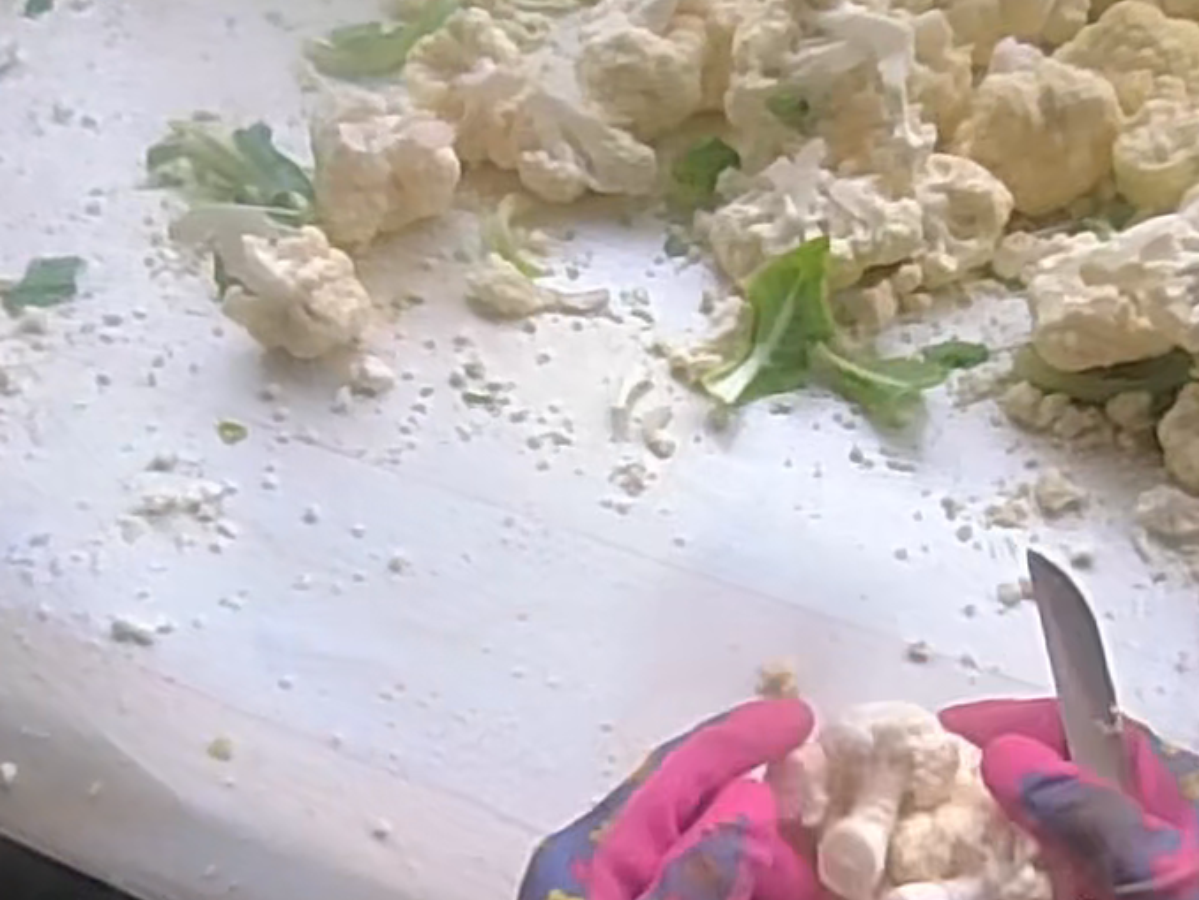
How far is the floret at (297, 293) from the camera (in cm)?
61.9
